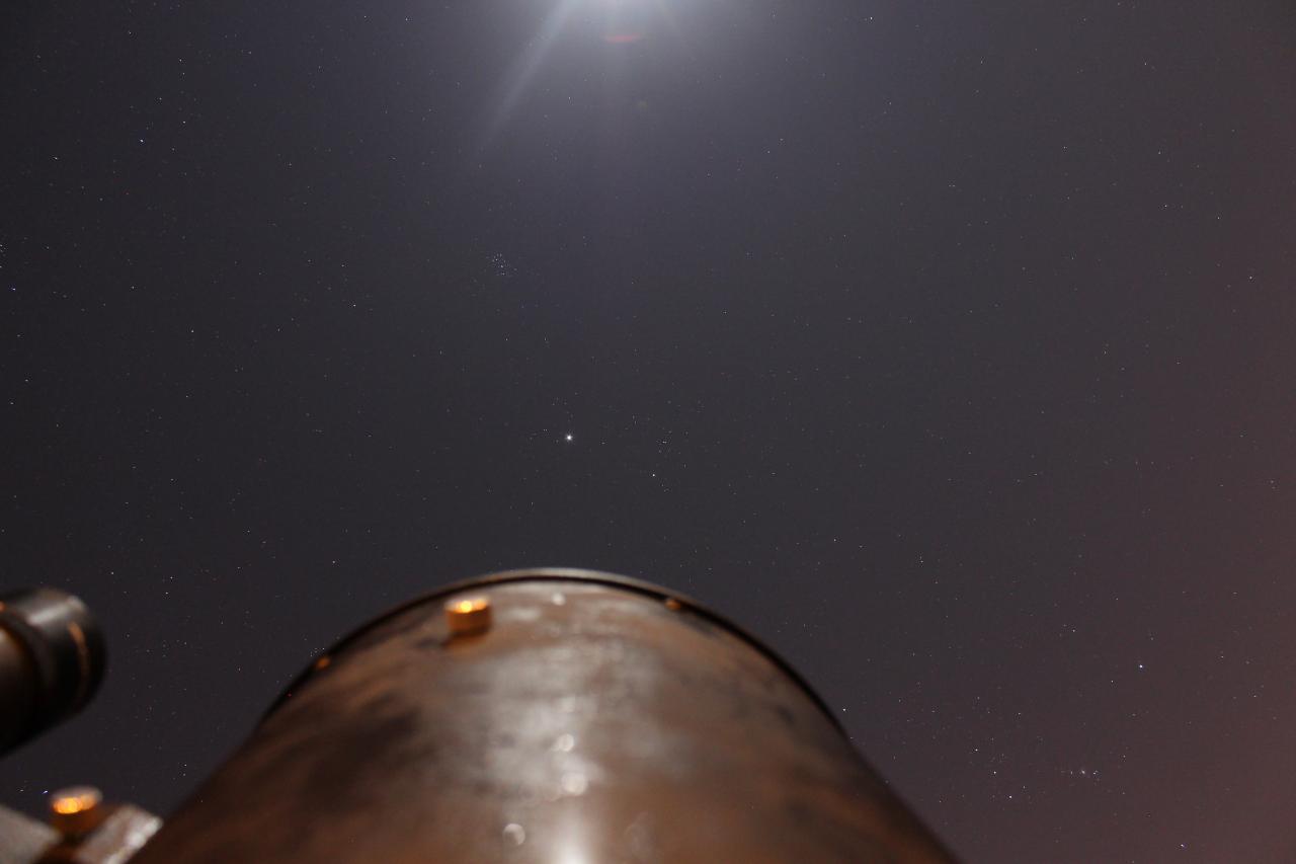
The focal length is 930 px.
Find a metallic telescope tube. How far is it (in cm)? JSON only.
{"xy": [547, 744], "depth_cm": 28.5}
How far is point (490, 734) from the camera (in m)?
0.29
